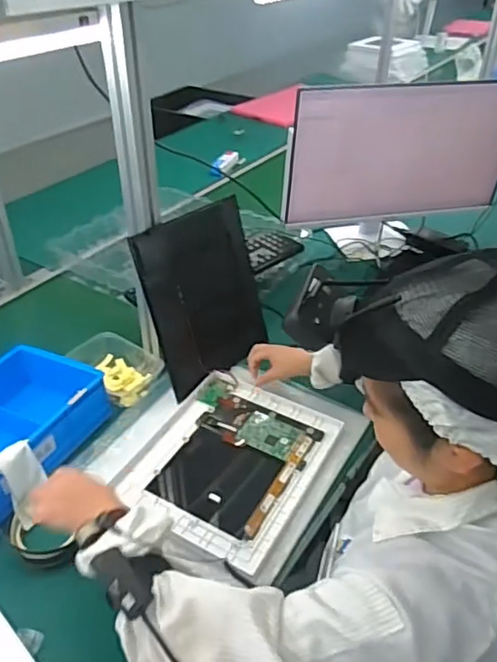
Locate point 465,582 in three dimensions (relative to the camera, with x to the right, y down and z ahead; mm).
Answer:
(200, 231, 528)

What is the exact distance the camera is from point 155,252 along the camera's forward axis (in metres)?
0.895

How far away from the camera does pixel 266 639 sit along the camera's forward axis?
534 millimetres

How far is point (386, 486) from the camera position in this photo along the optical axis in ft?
2.223

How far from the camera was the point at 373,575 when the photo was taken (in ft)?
1.783

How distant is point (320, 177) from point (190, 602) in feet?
2.944

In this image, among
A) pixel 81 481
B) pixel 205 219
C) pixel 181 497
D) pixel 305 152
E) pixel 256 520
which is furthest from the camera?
pixel 181 497

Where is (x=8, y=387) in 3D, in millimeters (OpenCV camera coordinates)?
(-413, 98, 983)

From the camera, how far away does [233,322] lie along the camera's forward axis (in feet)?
3.399

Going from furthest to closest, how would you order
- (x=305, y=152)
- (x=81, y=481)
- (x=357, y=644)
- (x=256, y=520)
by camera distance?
(x=305, y=152)
(x=256, y=520)
(x=81, y=481)
(x=357, y=644)

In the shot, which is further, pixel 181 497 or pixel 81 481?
pixel 181 497

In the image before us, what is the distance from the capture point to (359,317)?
0.549 m

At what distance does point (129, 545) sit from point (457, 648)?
1.107 feet

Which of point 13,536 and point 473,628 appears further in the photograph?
point 13,536

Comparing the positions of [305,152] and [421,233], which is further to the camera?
[421,233]

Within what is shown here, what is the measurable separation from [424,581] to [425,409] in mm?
163

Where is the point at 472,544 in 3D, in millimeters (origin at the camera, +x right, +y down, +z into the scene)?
(212, 202, 543)

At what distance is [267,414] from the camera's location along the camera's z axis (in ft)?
3.090

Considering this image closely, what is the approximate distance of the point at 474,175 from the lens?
1.282 m

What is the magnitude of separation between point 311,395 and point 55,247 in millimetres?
708

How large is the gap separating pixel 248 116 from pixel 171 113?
613 mm

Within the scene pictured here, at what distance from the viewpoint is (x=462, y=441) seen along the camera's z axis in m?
0.500

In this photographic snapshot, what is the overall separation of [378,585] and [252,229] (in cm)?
93.7
